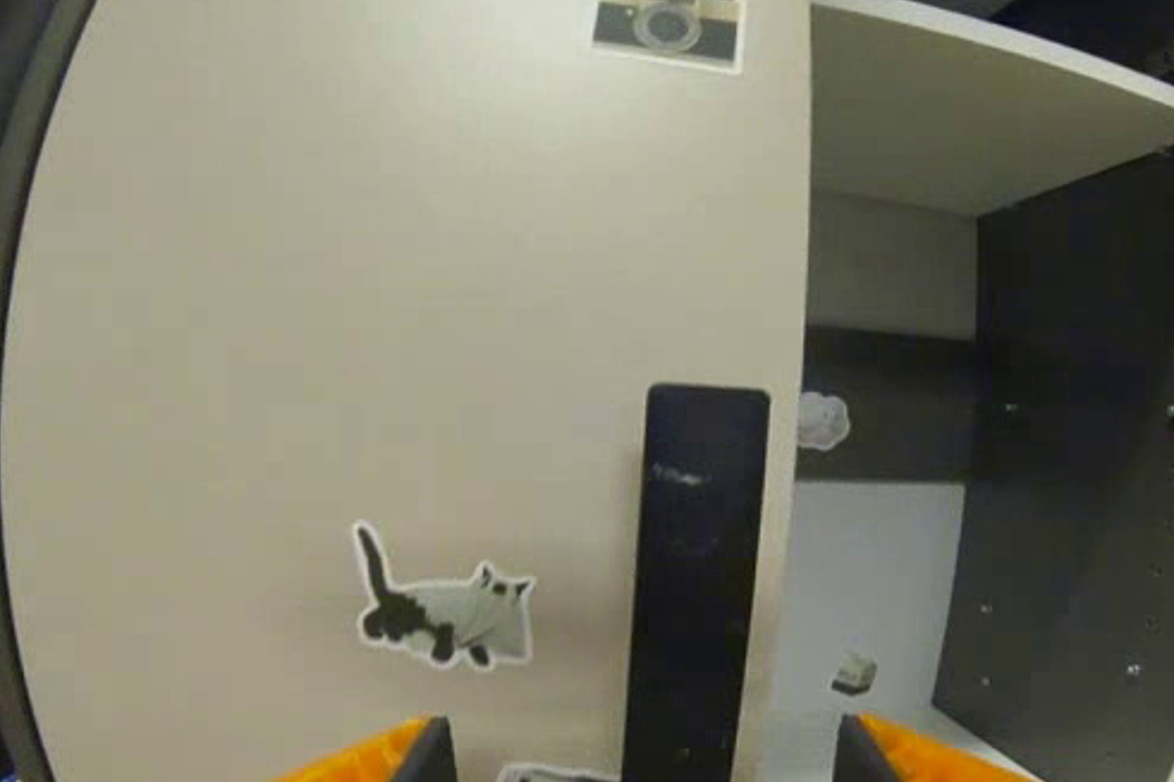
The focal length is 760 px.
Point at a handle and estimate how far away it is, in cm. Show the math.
Location: (706, 417)
Edges: (634, 611), (751, 619)
Size in pixels = sqrt((751 - 634)^2 + (619 - 611)^2) = 117 px
Actual size: about 2.9 cm
Depth = focal length * actual size / size in pixels = 760 * 2.9 / 117 = 18.8 cm
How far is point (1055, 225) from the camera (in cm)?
43.9
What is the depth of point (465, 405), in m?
0.205
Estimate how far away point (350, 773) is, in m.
0.119
